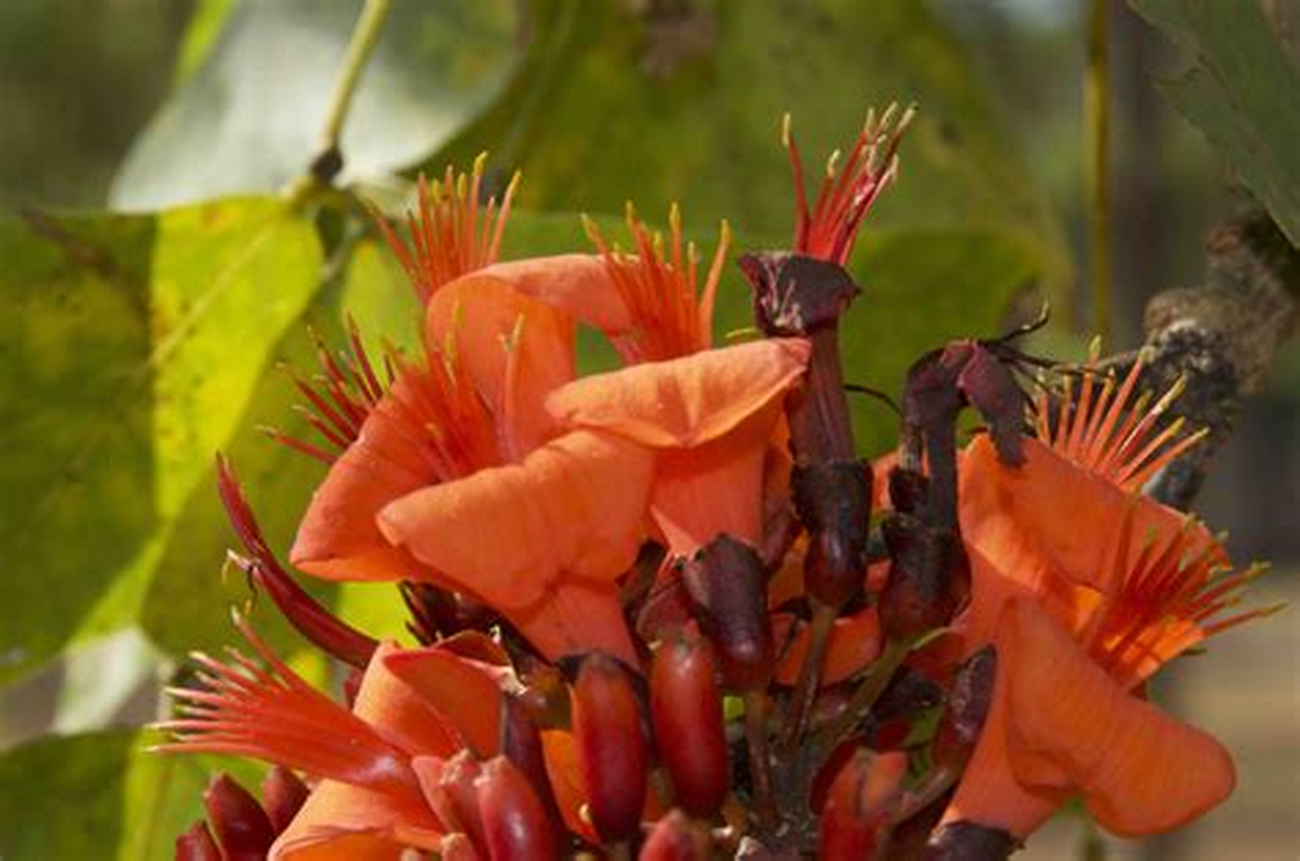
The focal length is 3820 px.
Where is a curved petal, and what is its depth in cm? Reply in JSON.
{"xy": [533, 519], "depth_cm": 34.6}
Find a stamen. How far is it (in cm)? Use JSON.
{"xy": [281, 722], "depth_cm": 37.0}
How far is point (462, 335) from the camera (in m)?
0.380
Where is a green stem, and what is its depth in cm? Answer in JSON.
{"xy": [870, 689], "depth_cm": 35.9}
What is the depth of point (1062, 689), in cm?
34.5
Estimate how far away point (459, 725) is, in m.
0.362
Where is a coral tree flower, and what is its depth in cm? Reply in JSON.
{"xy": [1087, 626], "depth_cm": 36.5}
